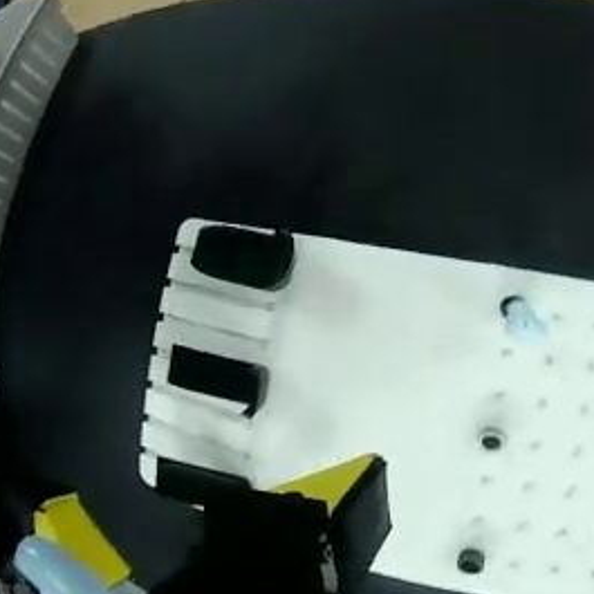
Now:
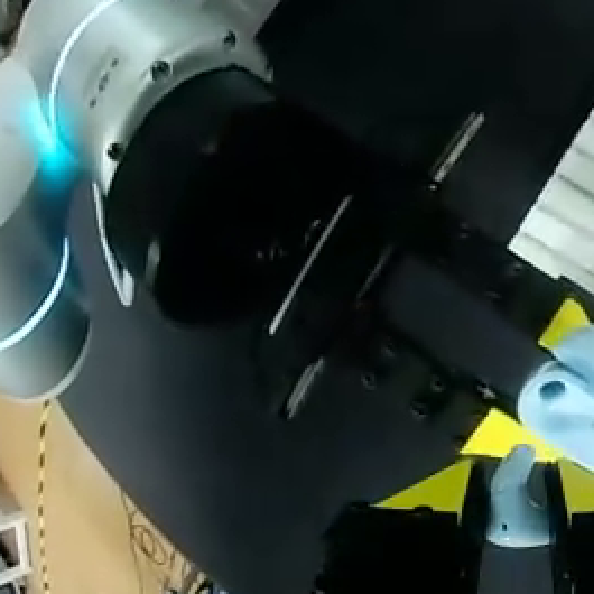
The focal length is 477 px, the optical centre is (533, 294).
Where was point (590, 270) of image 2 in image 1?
[203, 436]
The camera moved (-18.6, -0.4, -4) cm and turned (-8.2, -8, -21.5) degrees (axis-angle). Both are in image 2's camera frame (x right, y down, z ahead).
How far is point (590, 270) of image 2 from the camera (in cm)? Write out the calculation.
Same point in image 1: (203, 436)
Lens distortion: too large to triangulate
Depth ≈ 26.3 cm
